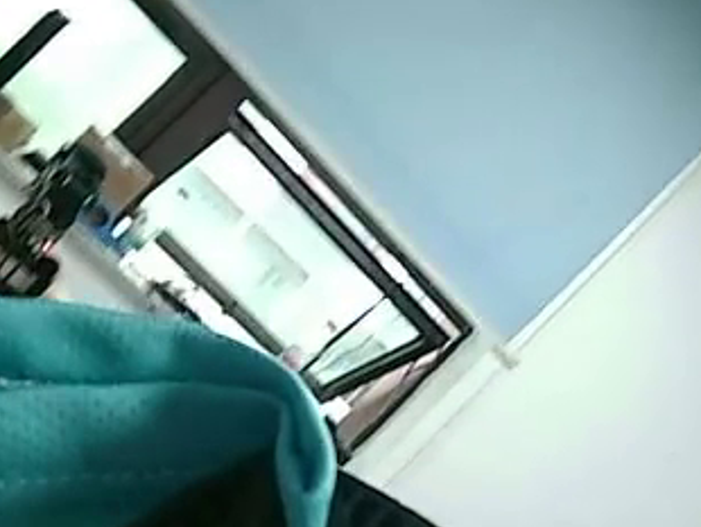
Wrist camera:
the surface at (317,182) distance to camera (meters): 2.7
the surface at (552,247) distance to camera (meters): 2.8
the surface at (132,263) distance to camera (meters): 2.7
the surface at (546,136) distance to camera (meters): 2.8
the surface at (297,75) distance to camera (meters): 2.6
